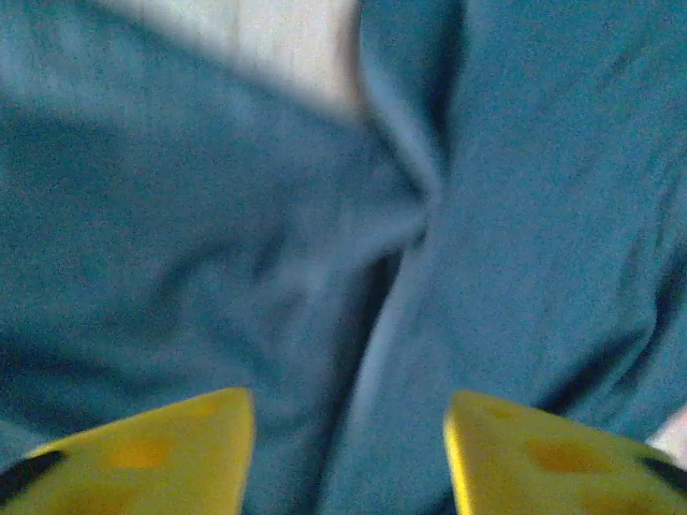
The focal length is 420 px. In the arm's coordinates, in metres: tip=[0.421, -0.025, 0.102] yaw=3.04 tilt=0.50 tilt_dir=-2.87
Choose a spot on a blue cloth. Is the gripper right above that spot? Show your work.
Blue cloth: pixel (537, 215)
Going straight down, the gripper lands at: (250, 284)
Error right in the image ≈ 0.156 m
Error up in the image ≈ 0.015 m
Image right, in the arm's axes = (cos(yaw), sin(yaw)) = (cos(3.04), sin(3.04)) = (-0.995, 0.101)
Image up, in the arm's axes = (-sin(yaw), cos(yaw)) = (-0.101, -0.995)
Move = error right × image right + error up × image up = 0.156 × (-0.995, 0.101) + 0.015 × (-0.101, -0.995) = (-0.157, 0.001) m
New position = tip + move = (0.421, -0.025) + (-0.157, 0.001) = (0.264, -0.024) m
Length of the move = √((-0.157)² + 0.001²) = 0.157 m
Lined up (within 0.02 m)? 0.157 ≥ 0.02, so no
